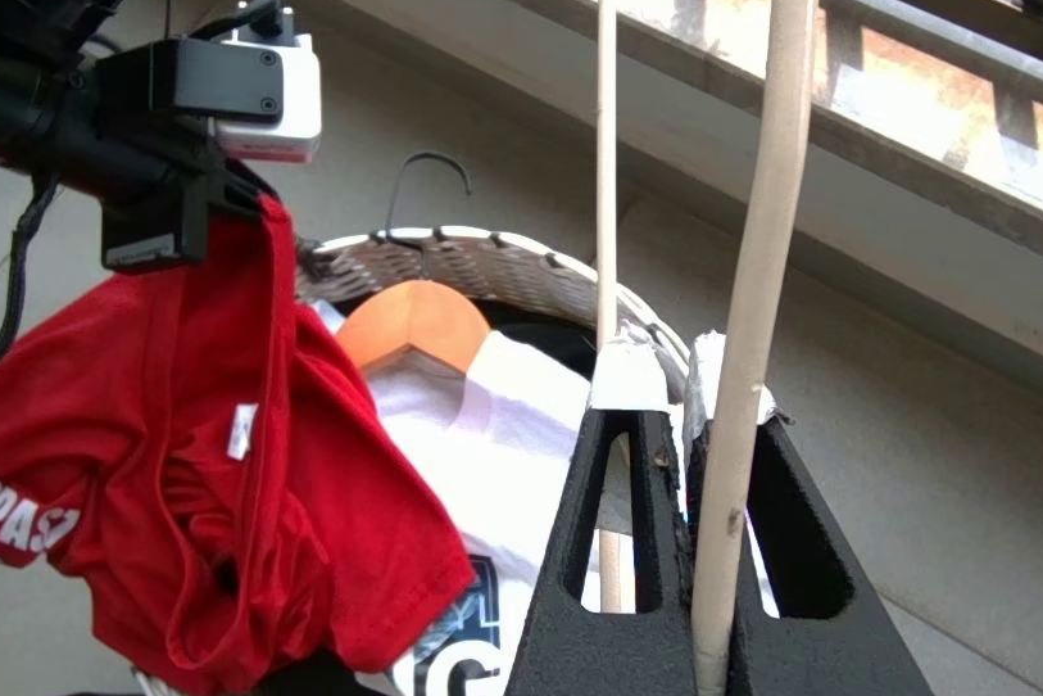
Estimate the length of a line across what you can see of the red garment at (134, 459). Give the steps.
Real span ≈ 21.8 cm
Endpoints: (55, 314), (256, 681)
Apparent span = √((256 − 55)² + (681 − 314)²) = 418 px
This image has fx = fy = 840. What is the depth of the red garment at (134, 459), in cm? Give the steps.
Distance from the camera = focal length × real span / apparent span = 840 × 21.8 / 418 = 43.8 cm
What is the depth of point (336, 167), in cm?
93.0
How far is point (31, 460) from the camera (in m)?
0.416
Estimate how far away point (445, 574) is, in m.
0.431
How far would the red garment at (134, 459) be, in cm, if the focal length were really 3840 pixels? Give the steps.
Distance from the camera = focal length × real span / apparent span = 3840 × 21.8 / 418 = 200.3 cm
